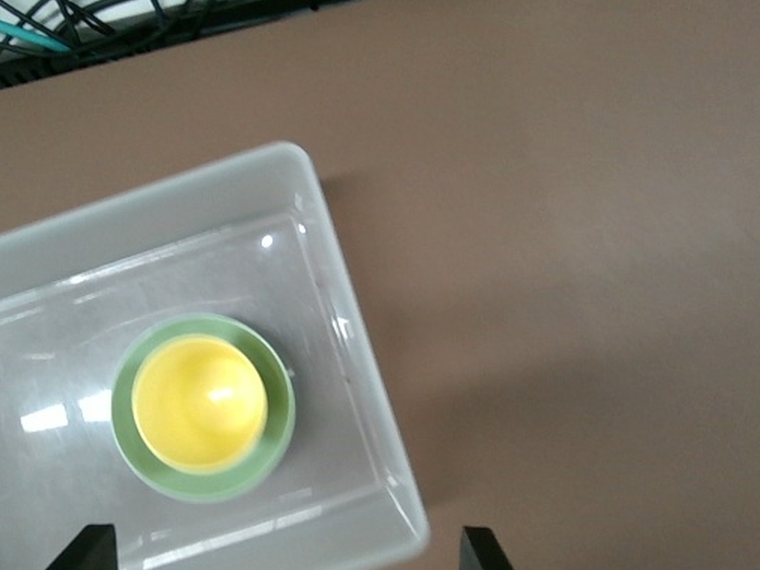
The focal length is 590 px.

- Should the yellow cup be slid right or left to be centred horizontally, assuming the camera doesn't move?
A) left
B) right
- B)
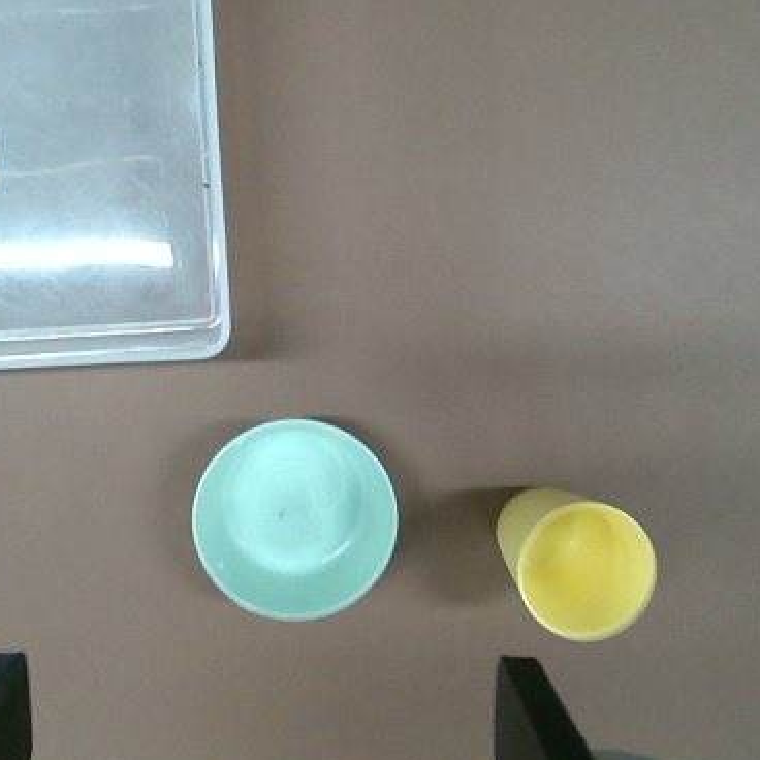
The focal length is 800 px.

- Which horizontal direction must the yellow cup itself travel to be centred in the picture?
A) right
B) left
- B)
